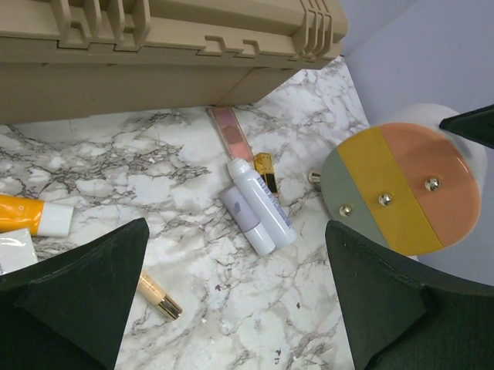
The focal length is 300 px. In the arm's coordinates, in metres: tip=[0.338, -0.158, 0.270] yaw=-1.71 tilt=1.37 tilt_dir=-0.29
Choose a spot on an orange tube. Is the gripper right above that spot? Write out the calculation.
Orange tube: pixel (19, 212)
Spot straight below the gripper: (106, 284)
Error right in the picture ≈ -0.097 m
Error up in the picture ≈ 0.057 m
Picture right, in the arm's axes = (cos(yaw), sin(yaw)) = (cos(-1.71), sin(-1.71)) = (-0.139, -0.990)
Picture up, in the arm's axes = (-sin(yaw), cos(yaw)) = (0.990, -0.139)
Move = error right × picture right + error up × picture up = -0.097 × (-0.139, -0.990) + 0.057 × (0.990, -0.139) = (0.070, 0.088) m
Goal = tip + move = (0.338, -0.158) + (0.070, 0.088) = (0.408, -0.070) m
Distance to move = √(0.070² + 0.088²) = 0.112 m
Lined up (within 0.02 m)? 0.112 ≥ 0.02, so no
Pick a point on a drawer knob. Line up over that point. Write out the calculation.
Drawer knob: pixel (384, 198)
Spot straight below the gripper: (106, 284)
Error right in the picture ≈ 0.358 m
Error up in the picture ≈ 0.145 m
Picture right, in the arm's axes = (cos(yaw), sin(yaw)) = (cos(-1.71), sin(-1.71)) = (-0.139, -0.990)
Picture up, in the arm's axes = (-sin(yaw), cos(yaw)) = (0.990, -0.139)
Move = error right × picture right + error up × picture up = 0.358 × (-0.139, -0.990) + 0.145 × (0.990, -0.139) = (0.094, -0.375) m
Goal = tip + move = (0.338, -0.158) + (0.094, -0.375) = (0.432, -0.533) m
Distance to move = √(0.094² + (-0.375)²) = 0.387 m
Lined up to begin with (within 0.02 m)? 0.387 ≥ 0.02, so no
